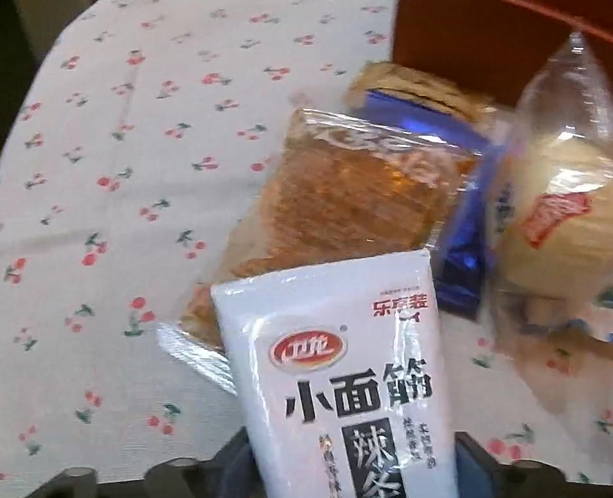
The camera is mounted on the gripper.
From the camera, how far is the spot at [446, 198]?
6.3 in.
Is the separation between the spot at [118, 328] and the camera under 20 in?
Yes.
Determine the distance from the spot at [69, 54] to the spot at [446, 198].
10.2 in.
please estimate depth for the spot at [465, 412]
6.2 in.
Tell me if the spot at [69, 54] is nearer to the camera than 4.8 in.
No.
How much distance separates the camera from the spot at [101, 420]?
6.2 in.
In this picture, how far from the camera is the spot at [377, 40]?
11.3 in.
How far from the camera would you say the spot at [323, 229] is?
6.2 in.
